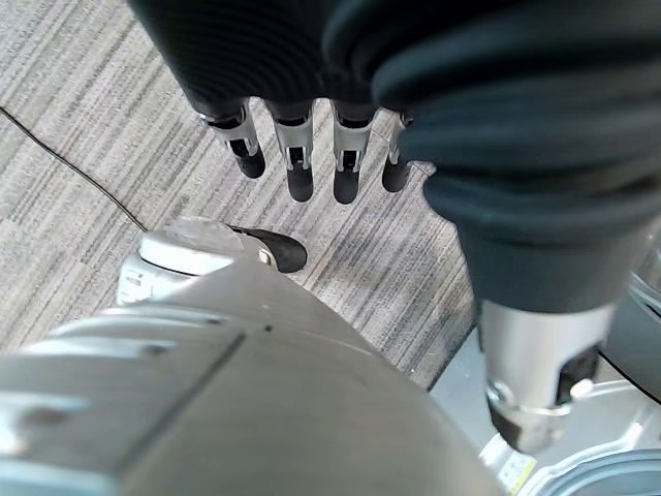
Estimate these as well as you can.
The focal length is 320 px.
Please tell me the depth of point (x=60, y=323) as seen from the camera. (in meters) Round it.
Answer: 0.49 m
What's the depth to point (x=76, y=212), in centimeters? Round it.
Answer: 48 cm
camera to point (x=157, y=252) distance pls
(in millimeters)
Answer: 238 mm
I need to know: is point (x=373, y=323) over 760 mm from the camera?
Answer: nope
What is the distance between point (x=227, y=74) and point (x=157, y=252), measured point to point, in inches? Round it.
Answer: 8 in
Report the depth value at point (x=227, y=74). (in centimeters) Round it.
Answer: 8 cm
